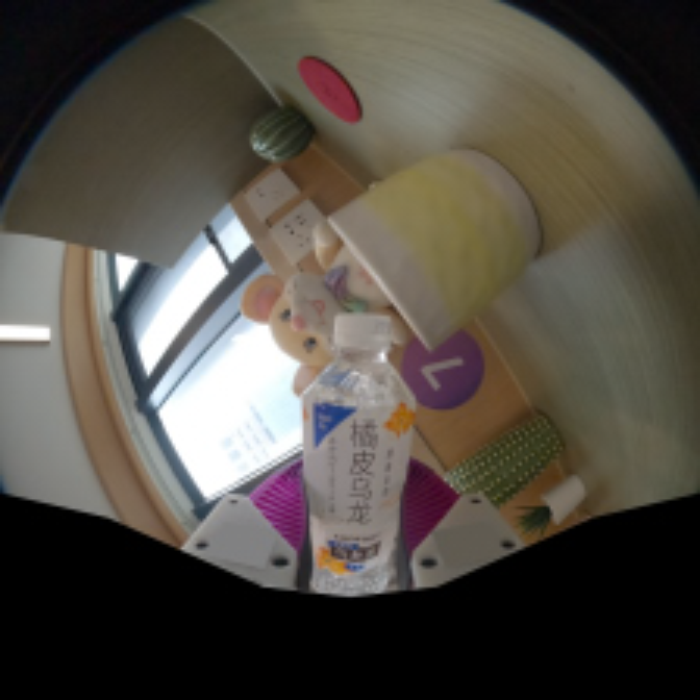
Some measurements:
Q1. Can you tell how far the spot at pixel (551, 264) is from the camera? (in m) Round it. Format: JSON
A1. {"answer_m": 0.11}

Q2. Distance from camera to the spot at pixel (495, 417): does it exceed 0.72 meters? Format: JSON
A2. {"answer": false}

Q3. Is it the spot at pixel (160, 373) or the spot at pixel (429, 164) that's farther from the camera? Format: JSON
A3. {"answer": "spot at pixel (160, 373)"}

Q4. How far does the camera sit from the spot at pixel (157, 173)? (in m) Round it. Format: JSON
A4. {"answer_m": 0.28}

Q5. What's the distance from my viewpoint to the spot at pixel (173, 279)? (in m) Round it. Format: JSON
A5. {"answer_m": 1.28}

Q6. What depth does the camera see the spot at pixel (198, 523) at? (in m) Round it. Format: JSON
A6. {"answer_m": 1.17}

